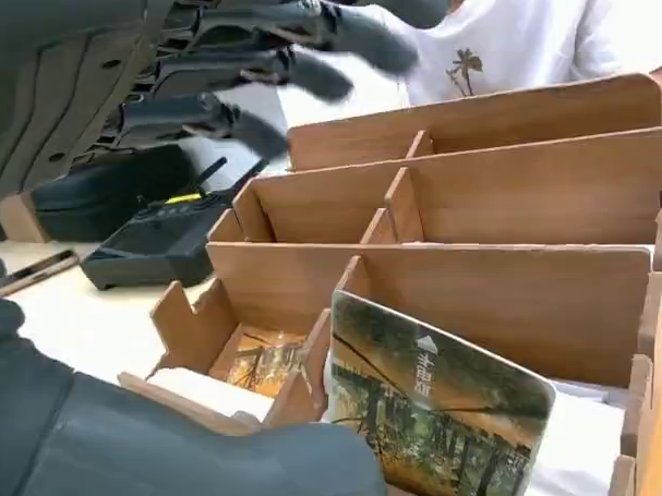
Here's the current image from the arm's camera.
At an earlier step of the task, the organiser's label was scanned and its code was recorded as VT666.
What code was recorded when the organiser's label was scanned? VT666
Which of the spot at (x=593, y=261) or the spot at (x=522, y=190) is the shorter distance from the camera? The spot at (x=593, y=261)
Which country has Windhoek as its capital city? Windhoek is the capital city of Namibia.
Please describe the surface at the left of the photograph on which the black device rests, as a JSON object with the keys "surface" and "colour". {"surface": "tabletop", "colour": "pale cream"}
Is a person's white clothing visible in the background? Yes, it is.
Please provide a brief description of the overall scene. A dark robotic hand is positioned near a brown organiser divided into several compartments. A board printed with a picture of trees leans inside one compartment, and a similar picture is visible in a smaller one. Behind them are a black device and a person dressed in white.
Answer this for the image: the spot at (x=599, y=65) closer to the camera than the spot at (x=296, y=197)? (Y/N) N
